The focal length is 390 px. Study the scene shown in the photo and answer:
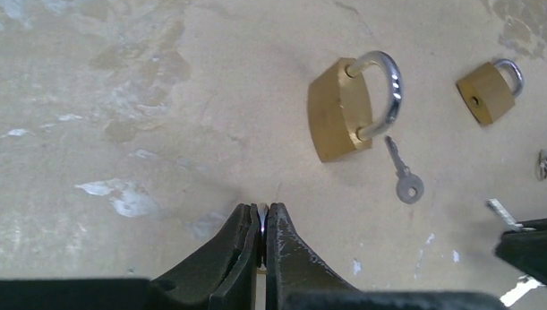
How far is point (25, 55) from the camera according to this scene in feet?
0.604

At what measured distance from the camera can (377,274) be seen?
0.219m

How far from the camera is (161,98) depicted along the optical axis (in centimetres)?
20.0

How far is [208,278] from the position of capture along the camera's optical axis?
78 mm

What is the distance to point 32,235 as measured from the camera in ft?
0.563

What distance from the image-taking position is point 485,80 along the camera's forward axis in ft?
0.851

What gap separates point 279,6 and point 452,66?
132 millimetres

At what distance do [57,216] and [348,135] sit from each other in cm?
14.0

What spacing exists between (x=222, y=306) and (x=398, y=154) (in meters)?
0.204

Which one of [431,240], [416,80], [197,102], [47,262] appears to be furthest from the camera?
[416,80]

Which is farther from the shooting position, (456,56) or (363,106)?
(456,56)

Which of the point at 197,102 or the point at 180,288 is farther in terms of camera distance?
the point at 197,102

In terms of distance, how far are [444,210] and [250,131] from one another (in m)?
0.135

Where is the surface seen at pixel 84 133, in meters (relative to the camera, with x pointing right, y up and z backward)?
(-0.090, 0.011, -0.186)

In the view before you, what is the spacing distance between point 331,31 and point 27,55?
0.550 ft

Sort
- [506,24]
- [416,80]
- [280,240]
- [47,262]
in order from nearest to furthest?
[280,240] → [47,262] → [416,80] → [506,24]

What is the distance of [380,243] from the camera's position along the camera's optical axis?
0.735 feet

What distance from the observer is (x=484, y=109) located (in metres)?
0.256

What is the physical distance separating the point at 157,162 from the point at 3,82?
7.8cm

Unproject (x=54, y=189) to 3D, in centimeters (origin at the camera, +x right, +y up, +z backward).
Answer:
(-10.0, -1.6, -17.7)

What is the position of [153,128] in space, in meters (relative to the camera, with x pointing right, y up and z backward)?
(-0.061, 0.013, -0.196)

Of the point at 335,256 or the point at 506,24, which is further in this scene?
the point at 506,24

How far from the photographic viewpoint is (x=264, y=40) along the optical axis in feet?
0.740
